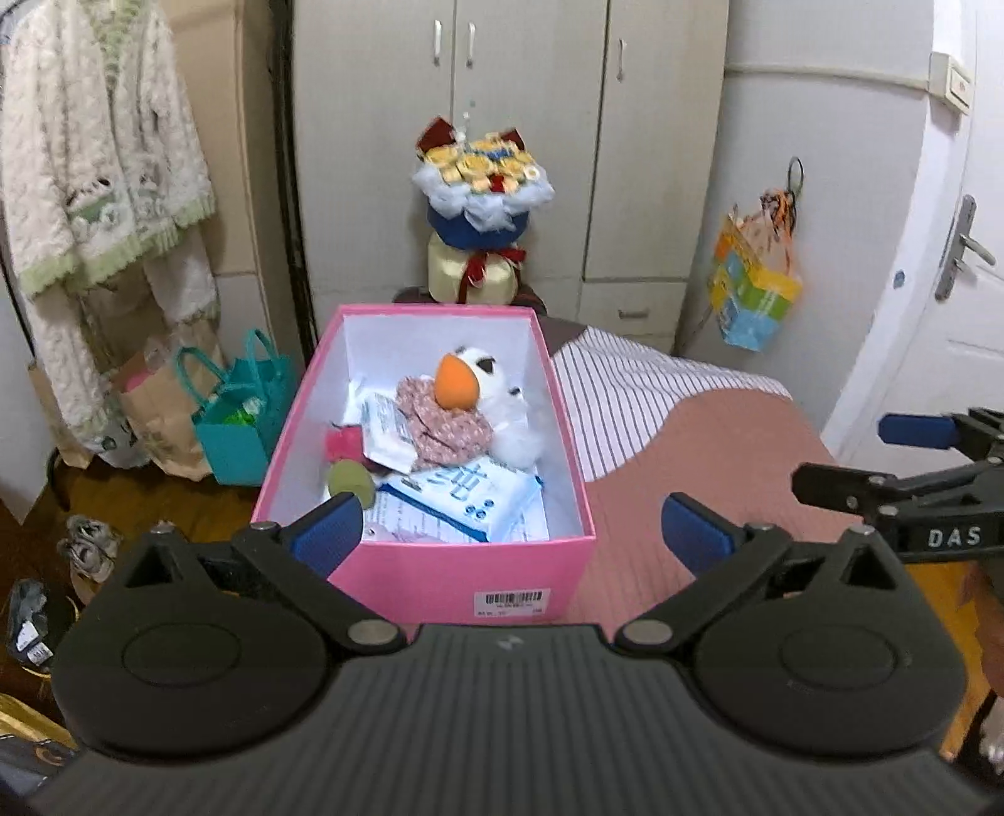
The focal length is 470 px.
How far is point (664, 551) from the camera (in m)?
0.367
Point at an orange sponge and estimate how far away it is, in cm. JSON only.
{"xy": [455, 386], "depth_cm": 39.4}
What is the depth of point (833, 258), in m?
0.711
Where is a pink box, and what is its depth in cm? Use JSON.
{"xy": [381, 344], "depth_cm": 47.8}
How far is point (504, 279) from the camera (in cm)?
92.2
